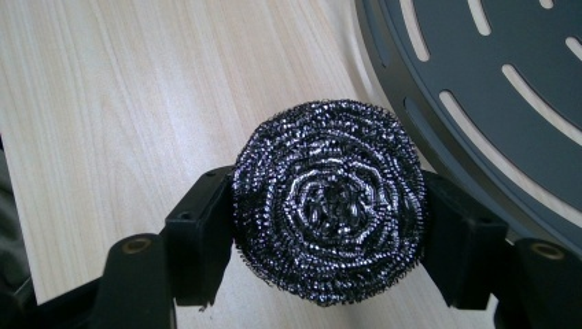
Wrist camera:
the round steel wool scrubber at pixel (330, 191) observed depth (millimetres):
65
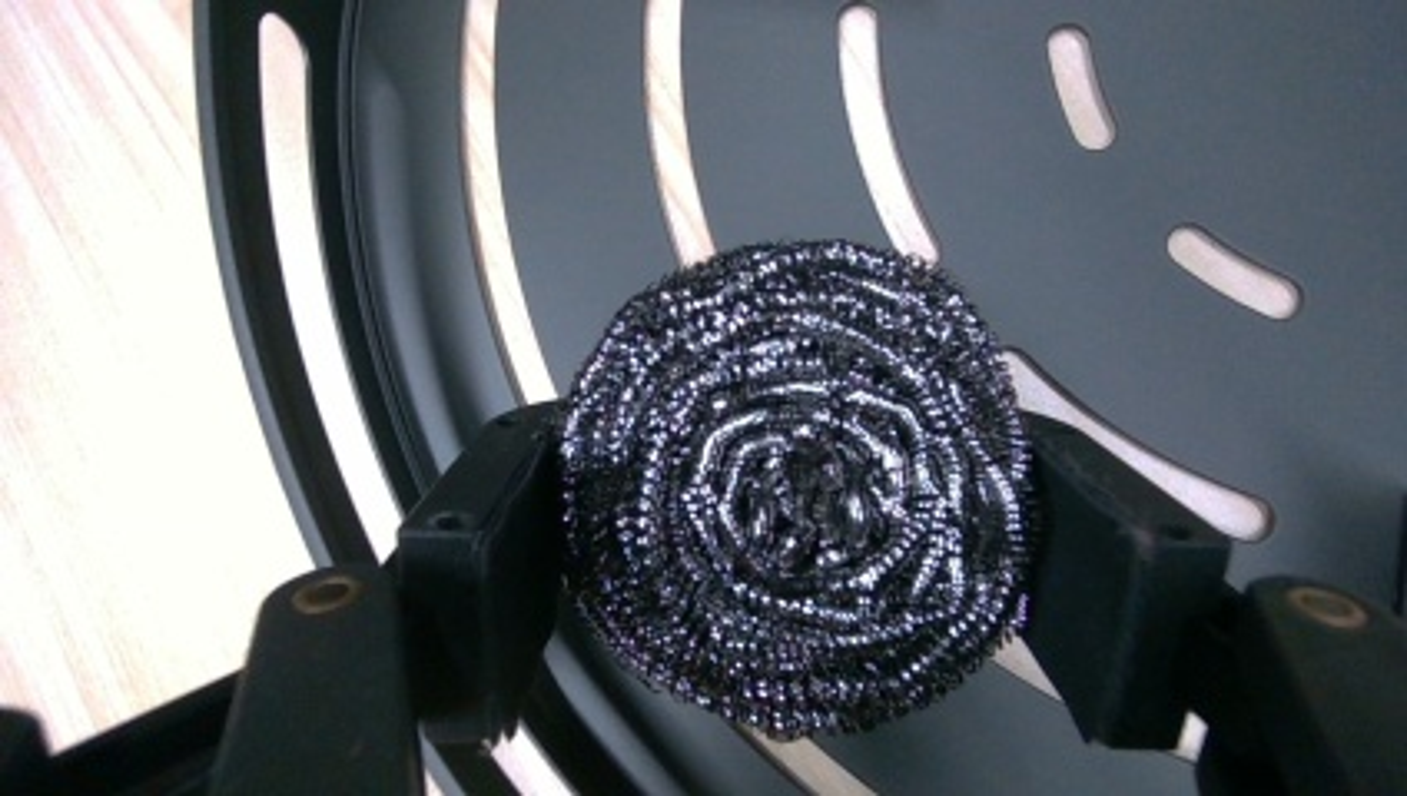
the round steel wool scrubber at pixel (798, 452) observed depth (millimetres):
66
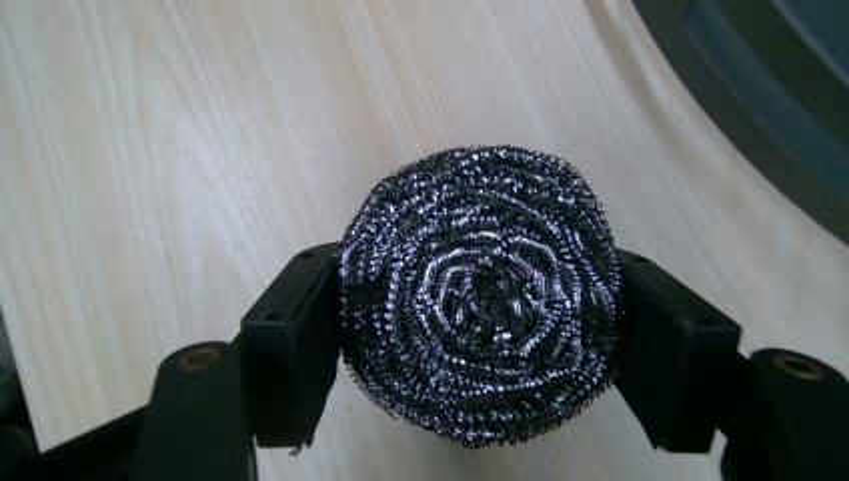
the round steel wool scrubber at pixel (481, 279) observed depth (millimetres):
65
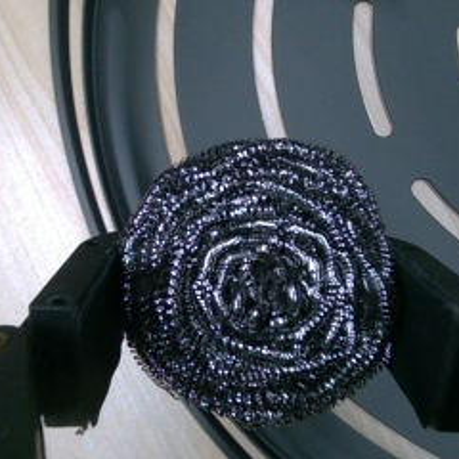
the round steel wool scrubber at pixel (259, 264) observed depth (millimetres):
65
